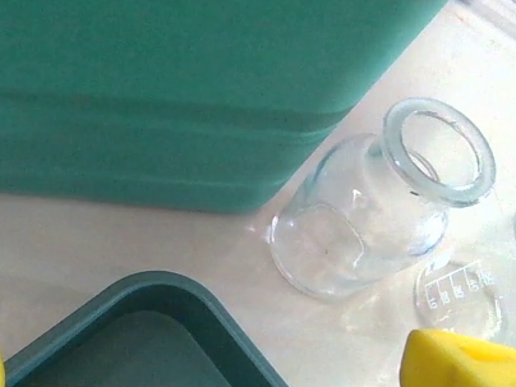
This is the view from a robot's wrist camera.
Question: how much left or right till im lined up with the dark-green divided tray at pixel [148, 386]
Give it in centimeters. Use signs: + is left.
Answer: +1.6

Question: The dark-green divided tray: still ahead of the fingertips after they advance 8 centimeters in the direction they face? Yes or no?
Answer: no

